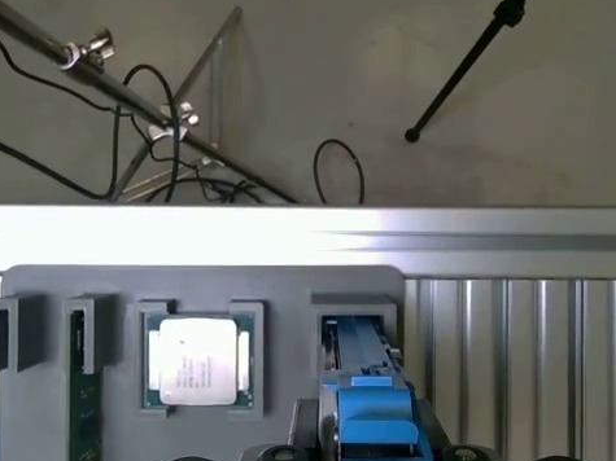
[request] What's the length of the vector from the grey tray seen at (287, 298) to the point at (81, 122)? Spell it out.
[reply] One hundred one centimetres.
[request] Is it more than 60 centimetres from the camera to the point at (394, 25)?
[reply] Yes.
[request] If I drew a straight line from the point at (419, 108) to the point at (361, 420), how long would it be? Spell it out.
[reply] One hundred six centimetres.
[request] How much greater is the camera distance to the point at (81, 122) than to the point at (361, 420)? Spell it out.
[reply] One hundred one centimetres.
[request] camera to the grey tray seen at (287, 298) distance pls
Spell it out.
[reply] Twenty-six centimetres.
